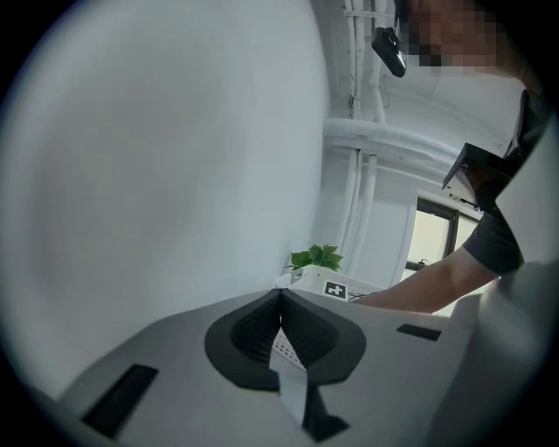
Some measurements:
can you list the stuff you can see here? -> there's a gripper, a table, a leafy plant, a box-like thing with a square marker on it, a person's arm, some pipes and a window.
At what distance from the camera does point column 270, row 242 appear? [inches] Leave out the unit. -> 18.6
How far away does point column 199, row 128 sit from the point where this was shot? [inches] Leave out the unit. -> 6.0
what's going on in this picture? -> it's a fisheye view from a gripper over a table in a bright room, with a person on the right reaching an arm forward.
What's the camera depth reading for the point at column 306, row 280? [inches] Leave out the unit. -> 18.6
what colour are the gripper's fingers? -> they're mostly black.
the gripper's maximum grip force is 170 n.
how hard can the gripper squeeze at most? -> it can squeeze with up to 170 n.
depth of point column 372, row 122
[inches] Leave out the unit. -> 31.2
